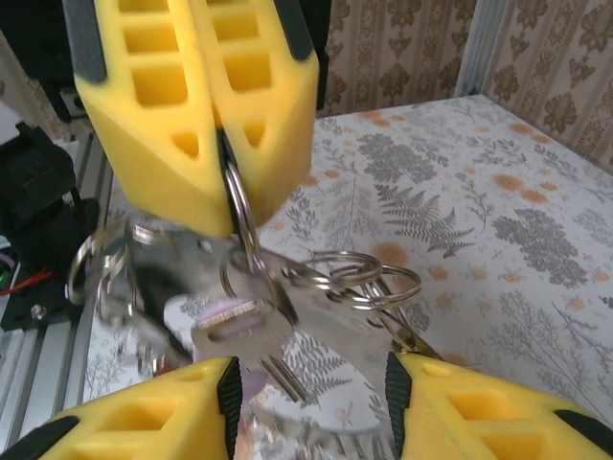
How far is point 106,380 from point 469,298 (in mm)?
353

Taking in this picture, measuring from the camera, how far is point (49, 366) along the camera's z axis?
336mm

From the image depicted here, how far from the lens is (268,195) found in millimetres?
79

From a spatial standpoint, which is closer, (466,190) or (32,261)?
(32,261)

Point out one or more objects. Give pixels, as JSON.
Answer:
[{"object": "keyring", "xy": [239, 216]}]

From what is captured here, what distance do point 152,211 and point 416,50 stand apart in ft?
2.59

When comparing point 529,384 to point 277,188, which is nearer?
point 277,188

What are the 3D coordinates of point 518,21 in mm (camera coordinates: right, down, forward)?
(390, -388, 689)

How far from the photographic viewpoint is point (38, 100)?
1.981 ft

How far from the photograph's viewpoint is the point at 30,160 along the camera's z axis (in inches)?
13.36

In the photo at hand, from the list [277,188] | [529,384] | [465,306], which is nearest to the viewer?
[277,188]

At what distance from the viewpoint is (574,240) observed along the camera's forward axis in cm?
44.4

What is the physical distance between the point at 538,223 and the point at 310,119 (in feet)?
1.57

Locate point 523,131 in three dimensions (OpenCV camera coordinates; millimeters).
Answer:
(372, -170, 644)

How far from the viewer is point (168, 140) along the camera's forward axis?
7.2cm

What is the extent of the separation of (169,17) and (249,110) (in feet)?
0.09

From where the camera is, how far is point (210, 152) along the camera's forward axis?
0.238ft

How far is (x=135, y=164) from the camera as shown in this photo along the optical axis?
0.08m
